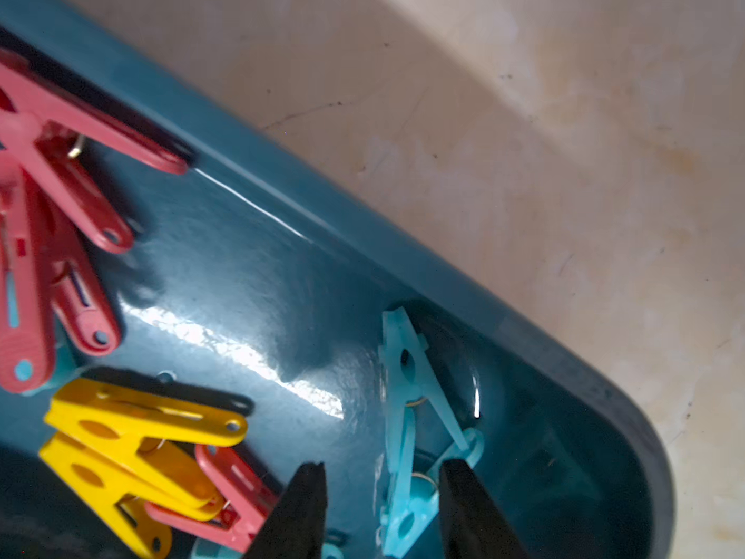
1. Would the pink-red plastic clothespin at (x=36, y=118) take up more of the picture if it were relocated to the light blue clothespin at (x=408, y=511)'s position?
no
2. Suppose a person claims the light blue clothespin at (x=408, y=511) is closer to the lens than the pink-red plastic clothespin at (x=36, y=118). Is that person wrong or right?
wrong
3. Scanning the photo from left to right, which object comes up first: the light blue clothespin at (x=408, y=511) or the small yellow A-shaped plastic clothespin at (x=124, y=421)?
the small yellow A-shaped plastic clothespin
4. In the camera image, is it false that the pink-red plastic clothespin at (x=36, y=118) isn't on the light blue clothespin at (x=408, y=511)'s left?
yes
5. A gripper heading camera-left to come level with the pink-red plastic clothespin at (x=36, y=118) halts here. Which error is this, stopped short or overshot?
stopped short
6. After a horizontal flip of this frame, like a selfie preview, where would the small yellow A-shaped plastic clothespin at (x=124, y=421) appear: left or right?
right
